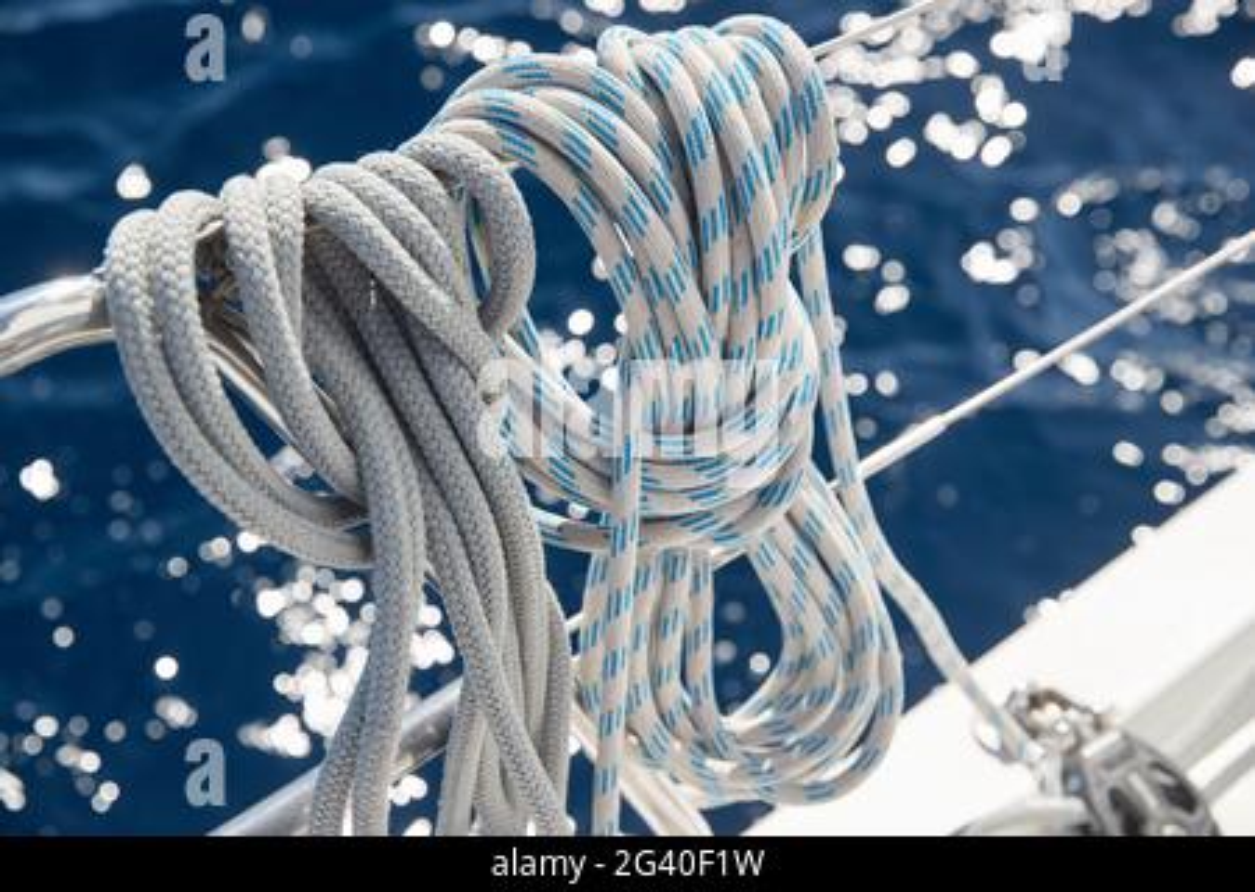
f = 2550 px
Say the depth of the metal pulley block. Round it.
1.5 m
Checking: how far is the white rope at (642, 461) from my camera right now? Round it.
1.4 m
I want to know how far the surface at (907, 765) is from the camera. Round it.
1.8 m
Which is nearest the camera out of the surface at (503, 266) and the surface at (1086, 645)?
The surface at (503, 266)
Estimate how far the metal pulley block at (1108, 770) lies from the white rope at (642, 461) in the physical scene. Round it.
0.3 m
I'd like the distance from the camera to the surface at (455, 441). Round it.
1.3 m
